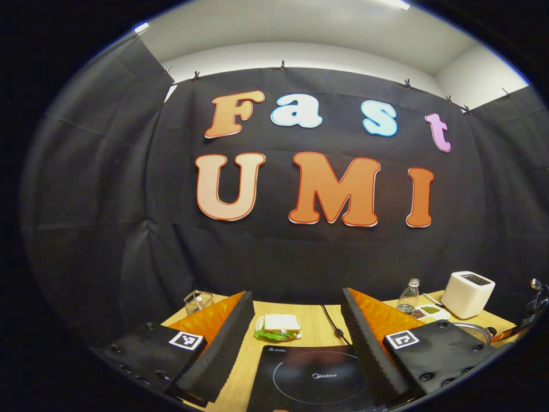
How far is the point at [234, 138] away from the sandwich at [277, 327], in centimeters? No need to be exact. 79 centimeters.
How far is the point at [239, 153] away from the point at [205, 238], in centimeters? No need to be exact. 42 centimeters.
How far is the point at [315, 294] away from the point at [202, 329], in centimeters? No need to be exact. 70 centimeters.
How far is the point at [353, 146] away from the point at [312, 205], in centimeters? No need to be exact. 32 centimeters.
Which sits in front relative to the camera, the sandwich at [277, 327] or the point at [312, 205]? The sandwich at [277, 327].
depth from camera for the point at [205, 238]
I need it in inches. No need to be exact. 29 inches.
